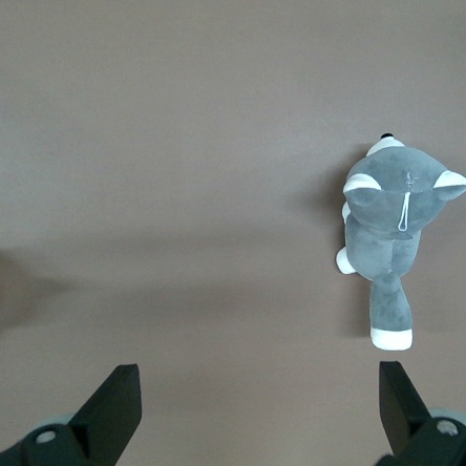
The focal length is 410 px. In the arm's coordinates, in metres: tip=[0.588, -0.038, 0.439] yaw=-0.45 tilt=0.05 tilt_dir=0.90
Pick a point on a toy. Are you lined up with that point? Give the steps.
Toy: at (397, 188)
Where the gripper would land: (274, 240)
Offset right in the picture ≈ 0.139 m
Offset up in the picture ≈ 0.074 m
Picture right, in the arm's axes = (cos(yaw), sin(yaw)) = (cos(-0.45), sin(-0.45)) = (0.900, -0.435)
Picture up, in the arm's axes = (-sin(yaw), cos(yaw)) = (0.435, 0.900)
Move = offset right * picture right + offset up * picture up = 0.139 * (0.900, -0.435) + 0.074 * (0.435, 0.900) = (0.157, 0.006) m
Target = tip + move = (0.588, -0.038) + (0.157, 0.006) = (0.745, -0.032) m
Length of the move = sqrt(0.157^2 + 0.006^2) = 0.157 m
Lined up (within 0.02 m)? 0.157 >= 0.02, so no
